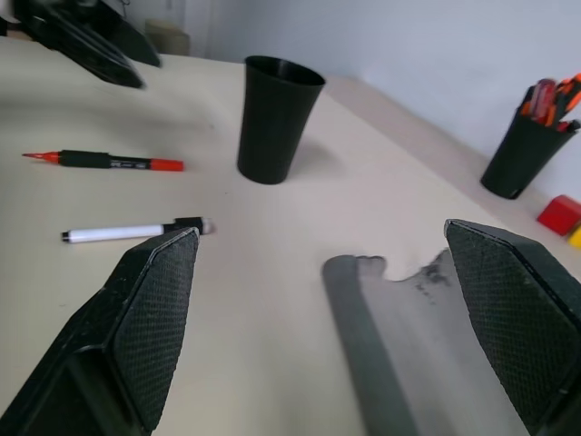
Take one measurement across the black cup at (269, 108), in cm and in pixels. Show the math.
Real span ≈ 12.3 cm
Endpoints: (243, 173), (289, 61)
Span in pixels = sqrt((289 - 243)^2 + (173 - 61)^2) = 121 px
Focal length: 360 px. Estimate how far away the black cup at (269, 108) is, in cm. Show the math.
Distance = focal length * real span / span in pixels = 360 * 12.3 / 121 = 36.6 cm
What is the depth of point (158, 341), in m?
0.072
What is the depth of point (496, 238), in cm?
8.0
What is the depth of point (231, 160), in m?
0.406
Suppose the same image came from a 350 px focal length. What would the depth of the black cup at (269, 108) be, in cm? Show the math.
Distance = focal length * real span / span in pixels = 350 * 12.3 / 121 = 35.6 cm
